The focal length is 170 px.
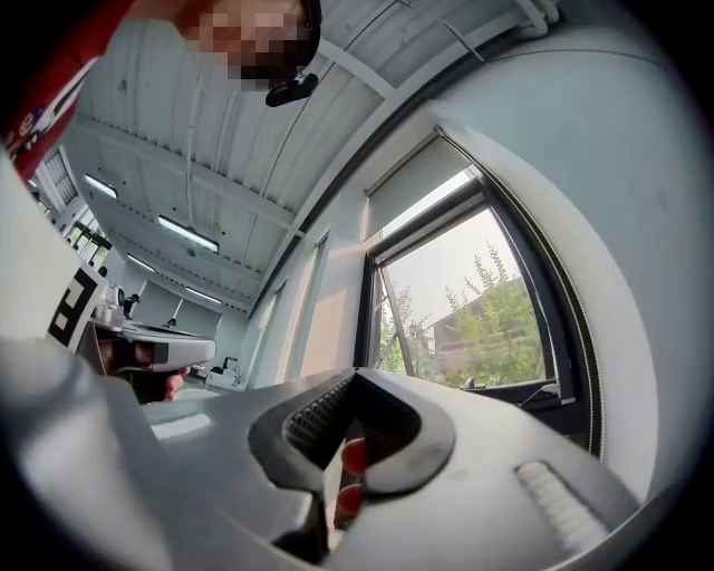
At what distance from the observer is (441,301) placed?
2.498 feet

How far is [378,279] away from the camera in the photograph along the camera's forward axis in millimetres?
963

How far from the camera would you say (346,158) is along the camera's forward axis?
116.0cm

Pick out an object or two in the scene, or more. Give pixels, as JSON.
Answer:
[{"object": "window", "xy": [470, 291]}]

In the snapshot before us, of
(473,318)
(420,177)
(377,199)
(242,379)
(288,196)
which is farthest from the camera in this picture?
(242,379)

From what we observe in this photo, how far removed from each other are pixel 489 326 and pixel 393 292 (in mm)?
520

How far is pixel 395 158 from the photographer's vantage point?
3.358ft

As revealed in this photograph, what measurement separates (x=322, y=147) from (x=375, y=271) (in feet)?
4.115

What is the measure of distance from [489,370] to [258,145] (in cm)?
234.9

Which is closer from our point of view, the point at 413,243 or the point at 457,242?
the point at 457,242

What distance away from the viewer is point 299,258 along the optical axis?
1.781m

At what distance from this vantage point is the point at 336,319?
2.310ft

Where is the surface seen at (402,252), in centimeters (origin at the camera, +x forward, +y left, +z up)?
(90.3, -24.8, 18.8)

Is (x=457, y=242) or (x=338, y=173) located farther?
(x=338, y=173)

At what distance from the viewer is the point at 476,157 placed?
52.0 cm

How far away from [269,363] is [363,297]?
3.440 ft

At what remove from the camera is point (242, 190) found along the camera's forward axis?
5.089ft

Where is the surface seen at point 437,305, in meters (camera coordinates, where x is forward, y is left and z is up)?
(0.771, -0.392, -0.089)
